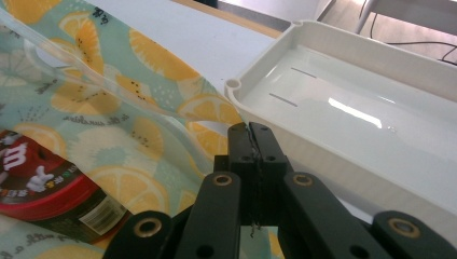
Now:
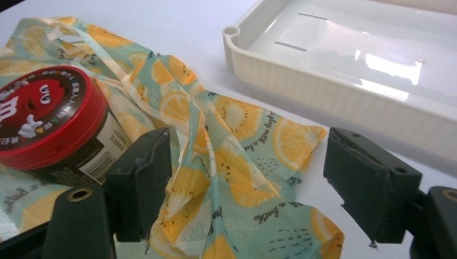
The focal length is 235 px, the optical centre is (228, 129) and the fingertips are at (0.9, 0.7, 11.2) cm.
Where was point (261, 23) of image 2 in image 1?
[259, 74]
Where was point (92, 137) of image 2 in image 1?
[95, 191]
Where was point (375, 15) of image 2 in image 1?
[356, 79]
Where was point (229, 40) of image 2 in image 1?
[230, 93]
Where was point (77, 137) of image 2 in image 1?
[84, 191]
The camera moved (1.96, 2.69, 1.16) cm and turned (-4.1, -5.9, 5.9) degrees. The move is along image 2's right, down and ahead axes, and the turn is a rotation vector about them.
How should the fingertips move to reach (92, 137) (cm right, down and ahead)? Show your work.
Match in image 1: (95, 191)
Lens distortion: small
With the camera's turn undone = (95, 191) rotated by (4.1, 5.9, -5.9) degrees = (133, 182)
Parallax in y = 182 - 137 = 45 px
Pixels from centre = 182 - 129 = 53 px
Depth = (focal length × move down - pixels from centre × move ahead) / parallax = (235 × 2.69 - 53 × 1.16) / 45 = (632.15 - 61.48) / 45 = 570.67 / 45 = 12.7 cm
Right of the camera = (x - centre x) × depth / focal length = (92 - 228) × 12.7 / 235 = -7.3 cm
Down from the camera = (y - centre y) × depth / focal length = (137 - 129) × 12.7 / 235 = 0.4 cm
From the fingertips = (right, down, depth) - fingertips = (-7.3, 0.4, 12.7) - (0.9, 0.7, 11.2) = (-8.2, -0.3, 1.5) cm
Would closing now pinch that exact spot? no
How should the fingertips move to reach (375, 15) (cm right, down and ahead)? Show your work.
Match in image 1: (356, 79)
Lens distortion: small
With the camera's turn undone = (356, 79) rotated by (4.1, 5.9, -5.9) degrees = (385, 42)
Parallax in y = 42 - 15 = 27 px
Pixels from centre = 42 - 129 = -87 px
Depth = (focal length × move down - pixels from centre × move ahead) / parallax = (235 × 2.69 - (-87) × 1.16) / 27 = (632.15 - (-100.92)) / 27 = 733.07 / 27 = 27.2 cm
Right of the camera ≈ 17.3 cm
Down from the camera ≈ -13.2 cm
From the fingertips = (right, down, depth) - fingertips = (17.3, -13.2, 27.2) - (0.9, 0.7, 11.2) = (16.4, -13.9, 16.0) cm
Would closing now pinch that exact spot? no
